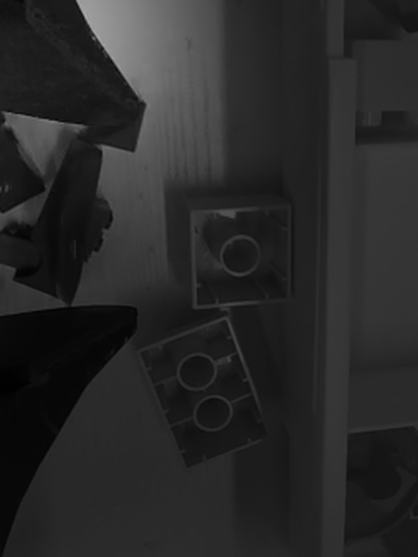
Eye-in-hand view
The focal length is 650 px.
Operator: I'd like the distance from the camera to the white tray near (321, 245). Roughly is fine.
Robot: About 17 centimeters.
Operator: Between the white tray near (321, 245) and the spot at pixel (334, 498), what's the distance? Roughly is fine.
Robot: About 7 centimeters.
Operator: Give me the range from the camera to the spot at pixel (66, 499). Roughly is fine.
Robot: About 24 centimeters.
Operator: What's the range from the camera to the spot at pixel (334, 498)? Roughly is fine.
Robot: About 18 centimeters.
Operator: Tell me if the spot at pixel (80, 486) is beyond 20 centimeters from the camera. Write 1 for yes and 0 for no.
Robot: 1
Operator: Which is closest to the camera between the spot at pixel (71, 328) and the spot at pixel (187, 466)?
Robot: The spot at pixel (71, 328).
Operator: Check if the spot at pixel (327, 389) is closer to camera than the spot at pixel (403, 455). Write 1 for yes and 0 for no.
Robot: 1
